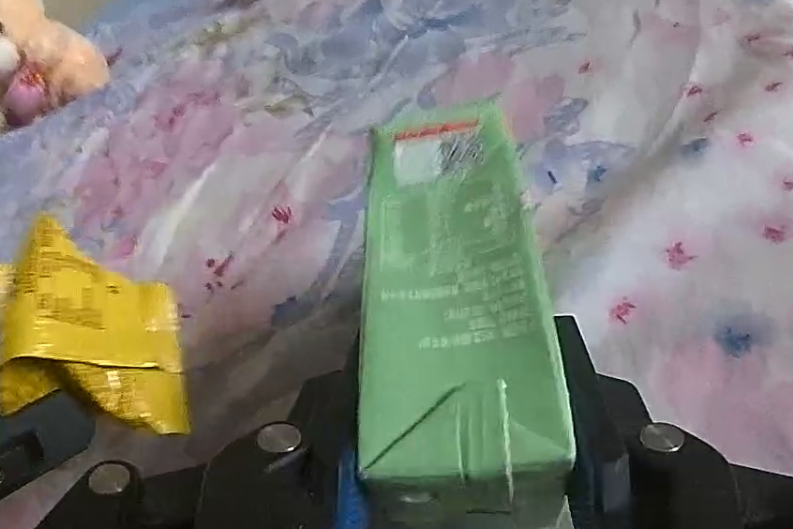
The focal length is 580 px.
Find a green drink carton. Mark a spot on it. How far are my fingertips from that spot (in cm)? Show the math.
Where the fingertips would meet: pixel (468, 339), depth ≈ 12.9 cm
Green drink carton: pixel (463, 406), depth ≈ 8.4 cm
Forward = object depth - fingertip depth = 8.4 - 12.9 = -4.5 cm
Right of the fingertips ≈ -0.1 cm
Down from the fingertips ≈ -0.2 cm
Straight-line distance = √(forward² + right² + down²) = √((-4.5)² + (-0.1)² + (-0.2)²) = 4.5 cm
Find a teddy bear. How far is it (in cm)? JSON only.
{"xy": [37, 63], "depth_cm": 48.4}
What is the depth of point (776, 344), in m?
0.12
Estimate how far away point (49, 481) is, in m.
0.17
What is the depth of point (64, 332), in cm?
11.5
